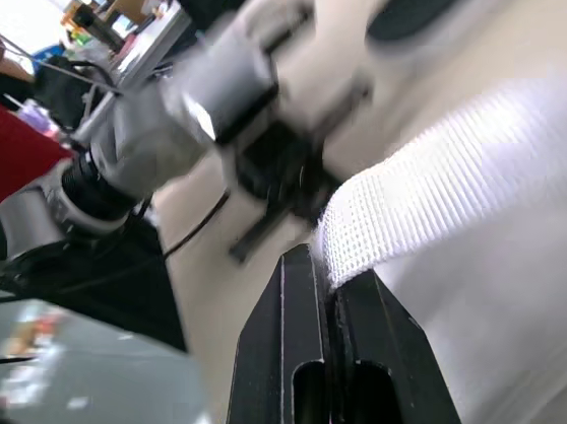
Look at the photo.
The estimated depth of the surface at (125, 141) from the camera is 27 centimetres.
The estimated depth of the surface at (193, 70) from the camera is 17 centimetres.
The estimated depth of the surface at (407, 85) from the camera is 29 centimetres.
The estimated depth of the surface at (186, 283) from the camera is 34 centimetres.
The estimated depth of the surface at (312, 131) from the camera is 22 centimetres.
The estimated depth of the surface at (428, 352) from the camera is 6 centimetres.
